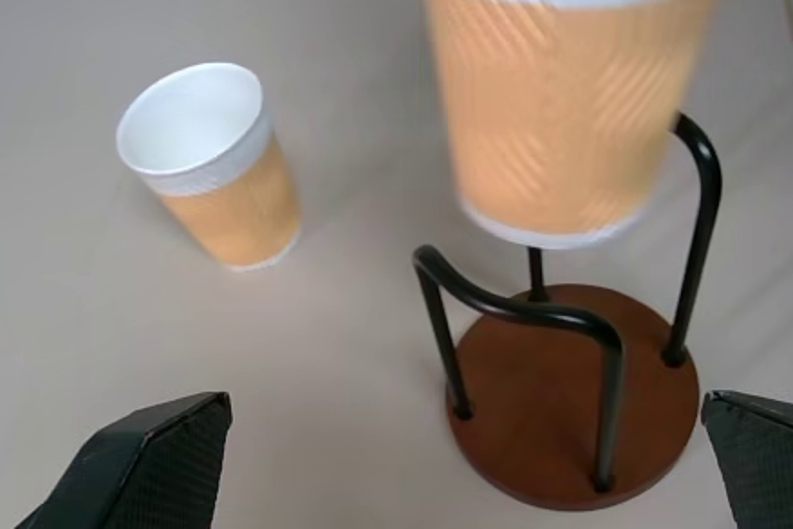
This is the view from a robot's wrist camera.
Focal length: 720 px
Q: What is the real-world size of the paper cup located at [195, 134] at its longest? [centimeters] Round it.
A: 10
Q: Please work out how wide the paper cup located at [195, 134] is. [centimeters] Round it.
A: 6
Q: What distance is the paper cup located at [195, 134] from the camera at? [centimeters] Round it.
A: 35
